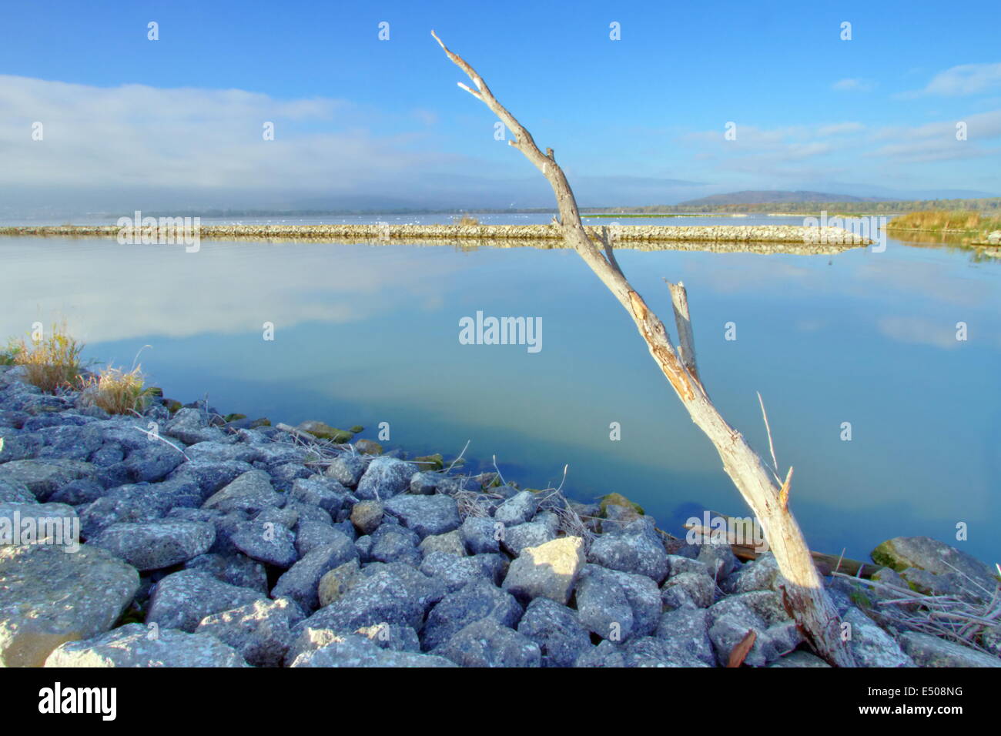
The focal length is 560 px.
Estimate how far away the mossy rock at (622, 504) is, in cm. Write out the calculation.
Opposite edges: (599, 506), (643, 508)
True size ≈ 33.6 cm
Size in the image = sqrt((643 - 599)^2 + (508 - 506)^2) = 44 px
Distance = focal length * true size / size in the image = 560 * 33.6 / 44 = 427.6 cm
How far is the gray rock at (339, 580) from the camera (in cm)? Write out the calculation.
Opposite edges: (318, 599), (359, 562)
True size ≈ 25.4 cm
Size in the image = sqrt((359 - 318)^2 + (599 - 562)^2) = 55 px
Distance = focal length * true size / size in the image = 560 * 25.4 / 55 = 258.6 cm
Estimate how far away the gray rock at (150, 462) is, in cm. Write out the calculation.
Opposite edges: (127, 476), (182, 452)
True size ≈ 39.2 cm
Size in the image = sqrt((182 - 127)^2 + (476 - 452)^2) = 60 px
Distance = focal length * true size / size in the image = 560 * 39.2 / 60 = 365.9 cm
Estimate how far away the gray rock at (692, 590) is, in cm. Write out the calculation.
Opposite edges: (661, 588), (716, 588)
True size ≈ 27.0 cm
Size in the image = 716 - 661 = 55 px
Distance = focal length * true size / size in the image = 560 * 27.0 / 55 = 274.9 cm
